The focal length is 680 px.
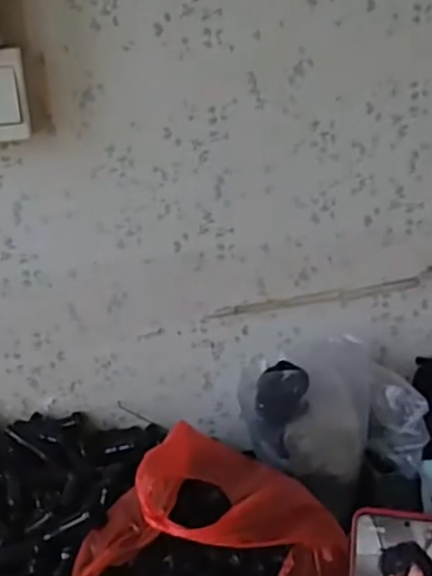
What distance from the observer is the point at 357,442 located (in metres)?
0.755

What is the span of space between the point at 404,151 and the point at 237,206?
0.199 meters

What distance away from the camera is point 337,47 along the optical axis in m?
0.751

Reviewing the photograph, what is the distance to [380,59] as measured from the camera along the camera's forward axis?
0.767 meters

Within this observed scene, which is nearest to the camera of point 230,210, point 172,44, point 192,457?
point 192,457

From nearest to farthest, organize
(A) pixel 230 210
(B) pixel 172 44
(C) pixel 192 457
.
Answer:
(C) pixel 192 457 → (B) pixel 172 44 → (A) pixel 230 210

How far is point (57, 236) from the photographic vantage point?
0.749 m

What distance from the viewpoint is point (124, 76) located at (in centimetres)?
71.1

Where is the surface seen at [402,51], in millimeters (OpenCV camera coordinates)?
(195, -251, 769)

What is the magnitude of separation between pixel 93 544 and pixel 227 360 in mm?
318

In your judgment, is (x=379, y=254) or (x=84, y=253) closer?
(x=84, y=253)

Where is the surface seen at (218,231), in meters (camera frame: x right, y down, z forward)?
(0.000, -0.064, 0.787)

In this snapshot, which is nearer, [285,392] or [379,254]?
[285,392]

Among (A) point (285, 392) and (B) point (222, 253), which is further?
(B) point (222, 253)

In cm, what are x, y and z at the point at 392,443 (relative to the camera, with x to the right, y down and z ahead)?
(19.6, 17.6, 78.9)

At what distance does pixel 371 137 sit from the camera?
0.793 metres

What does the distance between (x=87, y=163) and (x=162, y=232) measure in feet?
0.373

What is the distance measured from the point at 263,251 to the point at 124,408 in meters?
0.254

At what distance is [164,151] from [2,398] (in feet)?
1.147

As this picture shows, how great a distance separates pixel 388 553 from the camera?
519mm

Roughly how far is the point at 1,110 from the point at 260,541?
45.7cm

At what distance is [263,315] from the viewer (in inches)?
32.80

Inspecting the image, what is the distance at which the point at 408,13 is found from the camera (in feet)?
2.490
